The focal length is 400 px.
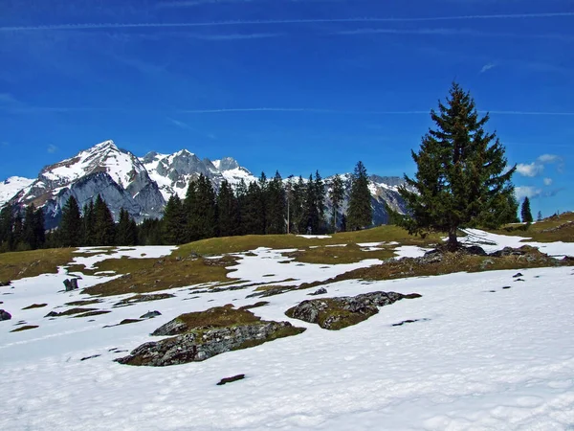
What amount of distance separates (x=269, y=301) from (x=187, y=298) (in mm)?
11824

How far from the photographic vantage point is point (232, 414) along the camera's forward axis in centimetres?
994

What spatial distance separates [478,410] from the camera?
786 cm

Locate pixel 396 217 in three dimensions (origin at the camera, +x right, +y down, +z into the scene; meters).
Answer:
(10.47, 0.23, 38.44)

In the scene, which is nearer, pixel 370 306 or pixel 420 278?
pixel 370 306

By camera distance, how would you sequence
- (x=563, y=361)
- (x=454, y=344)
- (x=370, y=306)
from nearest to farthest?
(x=563, y=361), (x=454, y=344), (x=370, y=306)

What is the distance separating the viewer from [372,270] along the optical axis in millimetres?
36812

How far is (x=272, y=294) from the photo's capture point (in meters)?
31.7

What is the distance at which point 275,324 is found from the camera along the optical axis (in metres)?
18.6

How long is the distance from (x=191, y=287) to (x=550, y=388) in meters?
40.3

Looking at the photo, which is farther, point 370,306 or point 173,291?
point 173,291

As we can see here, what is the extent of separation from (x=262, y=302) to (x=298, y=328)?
8.81m

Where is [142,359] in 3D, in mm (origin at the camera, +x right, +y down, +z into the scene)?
(-5885, 5846, 16328)

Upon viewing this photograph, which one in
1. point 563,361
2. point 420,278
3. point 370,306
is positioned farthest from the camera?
point 420,278

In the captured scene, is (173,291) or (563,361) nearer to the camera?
(563,361)

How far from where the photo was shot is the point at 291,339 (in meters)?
17.1

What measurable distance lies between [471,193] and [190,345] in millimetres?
28275

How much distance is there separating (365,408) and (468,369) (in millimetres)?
3370

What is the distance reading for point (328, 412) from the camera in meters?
9.23

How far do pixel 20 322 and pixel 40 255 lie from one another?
172ft

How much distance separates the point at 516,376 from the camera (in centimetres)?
945

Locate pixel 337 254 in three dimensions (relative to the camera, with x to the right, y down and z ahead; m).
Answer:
(8.02, 6.18, 64.19)

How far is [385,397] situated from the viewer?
9516mm
